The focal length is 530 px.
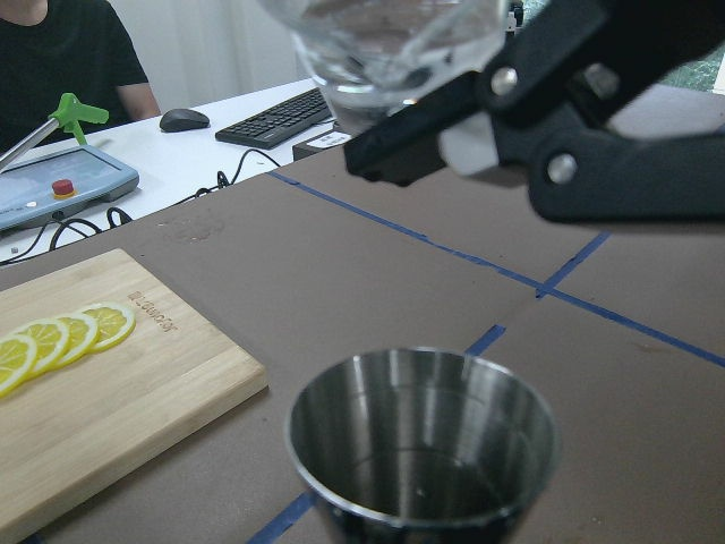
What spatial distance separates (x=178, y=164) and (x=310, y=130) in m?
0.300

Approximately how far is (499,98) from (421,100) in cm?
2.0

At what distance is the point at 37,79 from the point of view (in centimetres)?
123.6

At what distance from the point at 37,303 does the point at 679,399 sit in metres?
0.488

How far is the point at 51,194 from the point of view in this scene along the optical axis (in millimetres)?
824

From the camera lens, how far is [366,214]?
1.941 ft

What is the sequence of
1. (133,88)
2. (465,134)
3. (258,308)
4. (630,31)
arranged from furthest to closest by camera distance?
(133,88) > (258,308) > (465,134) > (630,31)

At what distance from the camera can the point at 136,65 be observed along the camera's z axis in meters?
1.380

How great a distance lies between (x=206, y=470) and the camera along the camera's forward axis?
0.314 m

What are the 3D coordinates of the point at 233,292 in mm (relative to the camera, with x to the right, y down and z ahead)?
(-115, 16, 468)

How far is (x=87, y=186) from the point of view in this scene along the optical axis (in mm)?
850

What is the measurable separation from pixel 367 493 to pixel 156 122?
1.238m

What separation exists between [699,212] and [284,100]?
53.59 inches

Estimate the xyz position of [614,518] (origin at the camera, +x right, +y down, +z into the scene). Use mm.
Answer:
(135, 131, 283)

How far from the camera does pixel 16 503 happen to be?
0.913 feet

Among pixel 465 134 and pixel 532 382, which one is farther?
pixel 532 382

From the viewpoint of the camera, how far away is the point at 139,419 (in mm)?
325

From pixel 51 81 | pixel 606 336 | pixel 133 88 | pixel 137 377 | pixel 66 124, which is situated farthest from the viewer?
pixel 133 88

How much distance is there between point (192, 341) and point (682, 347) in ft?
1.205

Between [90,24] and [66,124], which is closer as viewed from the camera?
[66,124]

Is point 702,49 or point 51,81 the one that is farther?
point 51,81

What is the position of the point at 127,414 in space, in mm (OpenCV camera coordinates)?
(-147, 87, 329)

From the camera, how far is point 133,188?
0.896m
